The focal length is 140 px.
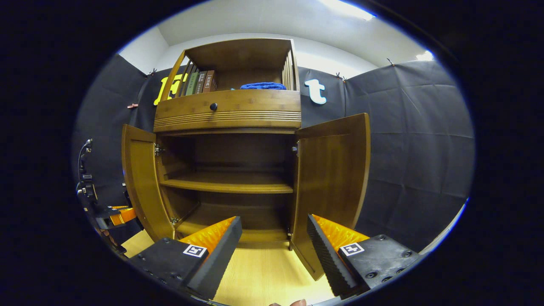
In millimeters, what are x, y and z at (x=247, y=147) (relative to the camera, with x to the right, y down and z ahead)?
(-152, -63, 815)

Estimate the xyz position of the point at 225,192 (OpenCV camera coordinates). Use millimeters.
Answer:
(-167, 145, 447)

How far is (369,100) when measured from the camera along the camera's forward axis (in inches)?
32.06

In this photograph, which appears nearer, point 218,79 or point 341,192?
point 341,192

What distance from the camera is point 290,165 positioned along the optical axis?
551mm

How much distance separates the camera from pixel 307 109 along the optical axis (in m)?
1.004

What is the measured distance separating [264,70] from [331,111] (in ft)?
2.210

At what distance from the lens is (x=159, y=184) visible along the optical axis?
38.8 cm

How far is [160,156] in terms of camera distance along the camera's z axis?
410 mm

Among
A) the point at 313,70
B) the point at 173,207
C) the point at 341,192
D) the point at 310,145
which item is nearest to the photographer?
the point at 341,192

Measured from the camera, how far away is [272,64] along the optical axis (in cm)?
69.9

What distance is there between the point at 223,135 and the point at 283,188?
1.765 feet

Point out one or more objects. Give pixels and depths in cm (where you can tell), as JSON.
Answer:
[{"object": "dark knob", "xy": [213, 106], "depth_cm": 37.4}, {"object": "wooden shoe cabinet", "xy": [229, 110], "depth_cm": 39.9}, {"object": "blue cloth", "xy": [262, 86], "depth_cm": 48.4}, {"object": "pale wooden floor", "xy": [263, 272]}]

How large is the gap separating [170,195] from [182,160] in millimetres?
233

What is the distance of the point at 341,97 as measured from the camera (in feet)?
3.493

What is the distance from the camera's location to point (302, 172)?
393 millimetres

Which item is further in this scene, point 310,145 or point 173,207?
point 173,207

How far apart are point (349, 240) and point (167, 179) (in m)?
0.644
